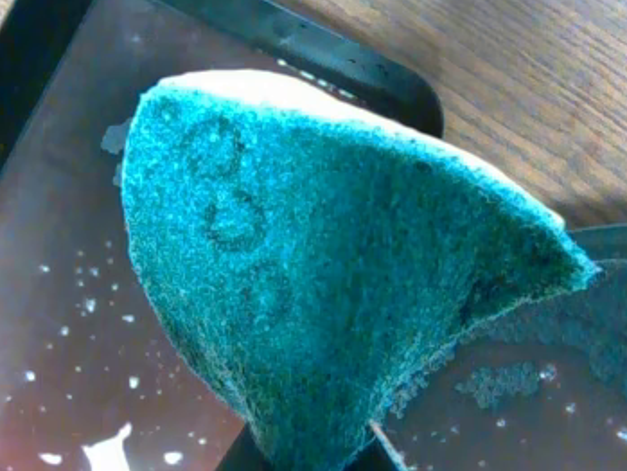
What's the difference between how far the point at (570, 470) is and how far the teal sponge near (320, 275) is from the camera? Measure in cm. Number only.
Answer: 21.2
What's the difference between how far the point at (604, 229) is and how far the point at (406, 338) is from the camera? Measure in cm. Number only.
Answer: 21.7
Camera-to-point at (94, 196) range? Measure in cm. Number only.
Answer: 27.9
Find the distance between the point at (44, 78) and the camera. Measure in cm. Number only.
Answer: 27.6
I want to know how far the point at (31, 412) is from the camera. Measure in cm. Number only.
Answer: 27.0
